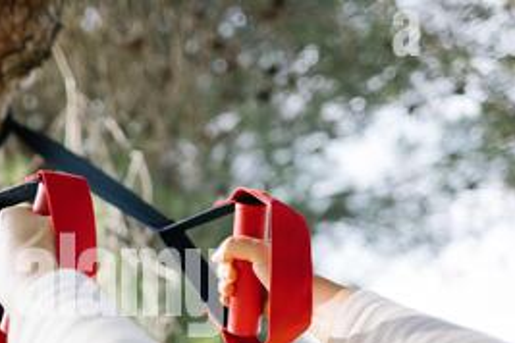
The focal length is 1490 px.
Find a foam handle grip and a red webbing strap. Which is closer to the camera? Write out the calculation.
Foam handle grip: pixel (245, 276), depth: about 137.4 cm
Red webbing strap: pixel (70, 255), depth: about 116.0 cm
Comparison: 116.0 < 137.4
Answer: red webbing strap
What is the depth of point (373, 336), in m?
1.21
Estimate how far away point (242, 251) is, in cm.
134.6
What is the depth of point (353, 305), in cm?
125.2
